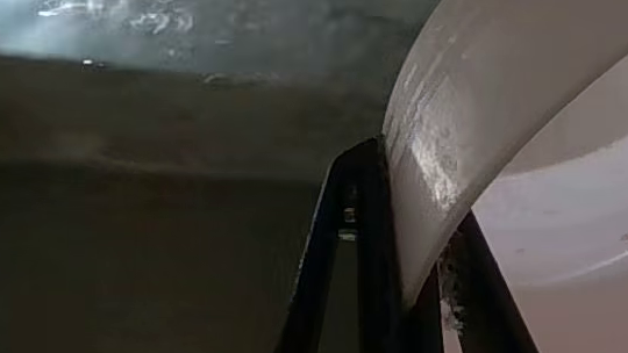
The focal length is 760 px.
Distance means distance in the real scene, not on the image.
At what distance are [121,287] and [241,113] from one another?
124 mm

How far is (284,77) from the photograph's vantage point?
412 millimetres

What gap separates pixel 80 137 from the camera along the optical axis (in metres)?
0.385

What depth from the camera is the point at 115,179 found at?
0.392 meters

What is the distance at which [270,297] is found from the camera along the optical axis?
0.353m

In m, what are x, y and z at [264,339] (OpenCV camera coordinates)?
(-0.022, 0.072, 0.329)

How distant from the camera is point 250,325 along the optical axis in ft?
1.096

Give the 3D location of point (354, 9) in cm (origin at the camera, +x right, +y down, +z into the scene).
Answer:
(2.1, -8.9, 40.8)

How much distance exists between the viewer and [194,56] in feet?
1.275

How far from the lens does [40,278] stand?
1.059ft

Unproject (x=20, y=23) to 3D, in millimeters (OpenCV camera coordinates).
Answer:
(-136, -71, 351)

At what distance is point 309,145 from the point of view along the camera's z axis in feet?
1.428

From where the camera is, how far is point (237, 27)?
0.389 metres
